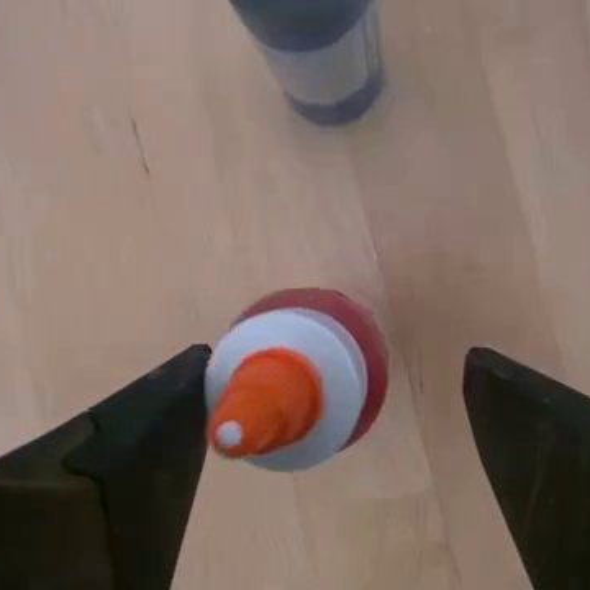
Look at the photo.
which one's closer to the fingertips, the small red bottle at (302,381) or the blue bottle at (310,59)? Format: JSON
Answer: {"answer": "small red bottle"}
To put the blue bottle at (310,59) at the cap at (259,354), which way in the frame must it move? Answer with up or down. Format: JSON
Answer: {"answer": "down"}
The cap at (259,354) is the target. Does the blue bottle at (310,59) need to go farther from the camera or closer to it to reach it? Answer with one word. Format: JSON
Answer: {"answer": "closer"}
